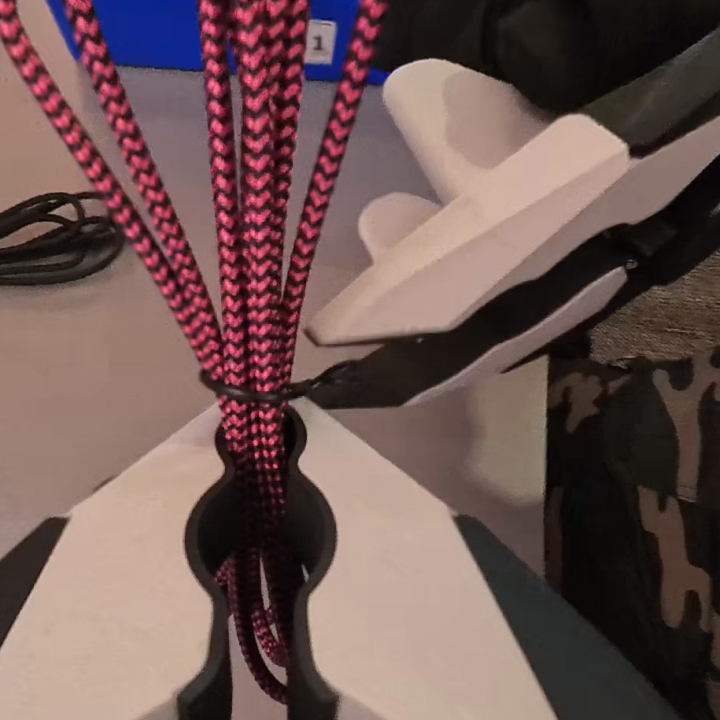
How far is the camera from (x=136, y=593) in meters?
0.074

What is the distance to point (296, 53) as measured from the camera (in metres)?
0.094

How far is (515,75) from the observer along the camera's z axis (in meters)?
0.160

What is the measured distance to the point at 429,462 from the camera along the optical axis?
344 millimetres

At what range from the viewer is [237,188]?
9.7cm

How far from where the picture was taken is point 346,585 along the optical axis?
0.080 m

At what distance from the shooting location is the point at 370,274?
0.125 meters
